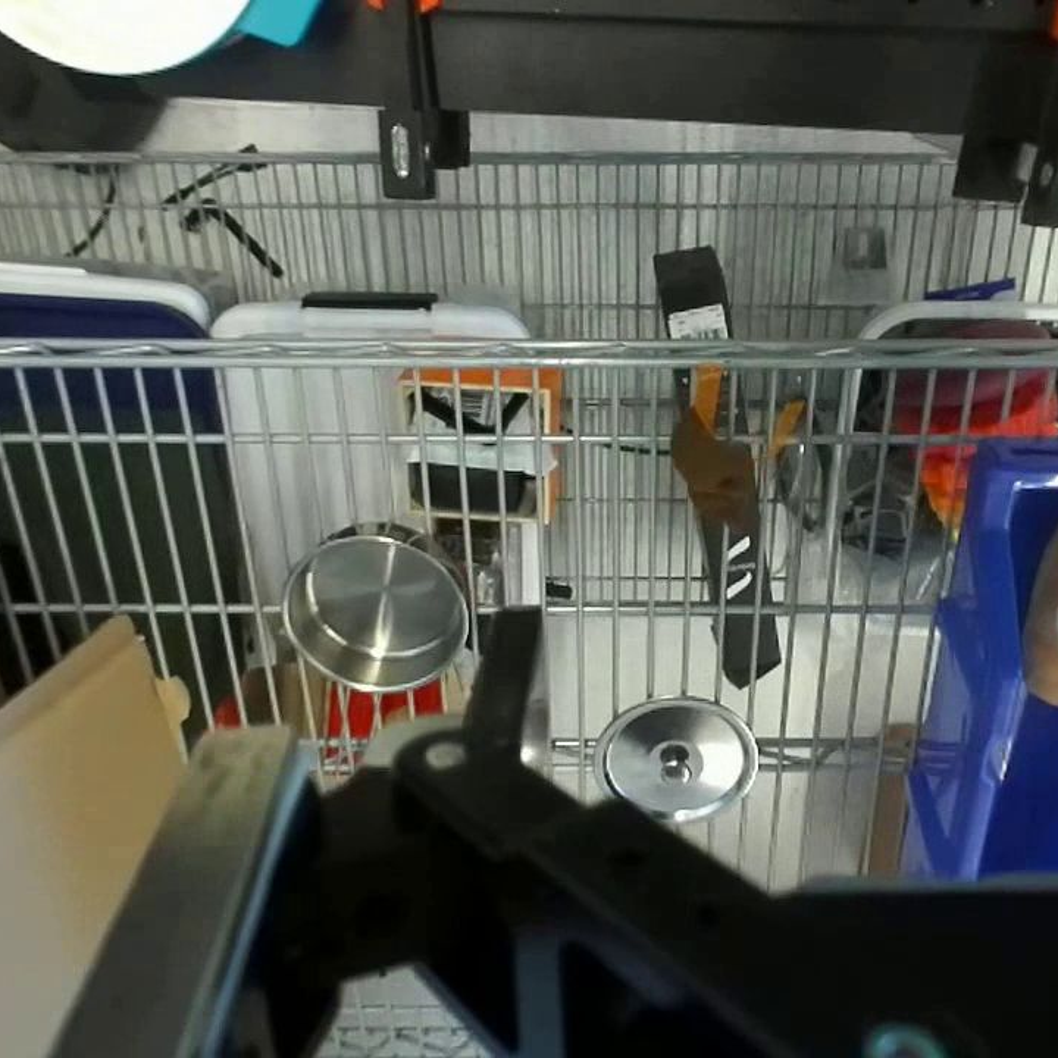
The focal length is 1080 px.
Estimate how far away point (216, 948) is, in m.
0.088
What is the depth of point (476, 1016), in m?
0.111
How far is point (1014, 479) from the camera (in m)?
0.479
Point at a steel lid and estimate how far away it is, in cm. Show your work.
Position in the image: (679, 751)
Endpoints: (597, 760), (756, 760)
Size in the image = 756 - 597 = 159 px
Real size ≈ 9.2 cm
Distance from the camera = focal length × real size / size in the image = 1080 × 9.2 / 159 = 62.5 cm
